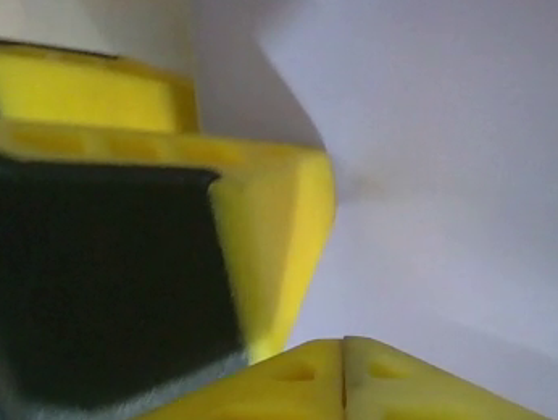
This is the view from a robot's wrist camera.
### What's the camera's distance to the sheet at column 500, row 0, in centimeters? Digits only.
8.9

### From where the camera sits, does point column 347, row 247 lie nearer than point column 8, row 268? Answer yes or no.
no

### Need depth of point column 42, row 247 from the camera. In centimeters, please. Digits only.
8.3

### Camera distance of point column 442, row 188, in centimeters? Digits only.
11.2

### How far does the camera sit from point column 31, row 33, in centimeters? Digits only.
26.8

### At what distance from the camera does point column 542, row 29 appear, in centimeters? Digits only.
8.6

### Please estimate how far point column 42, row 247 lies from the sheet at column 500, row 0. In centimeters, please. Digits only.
7.2

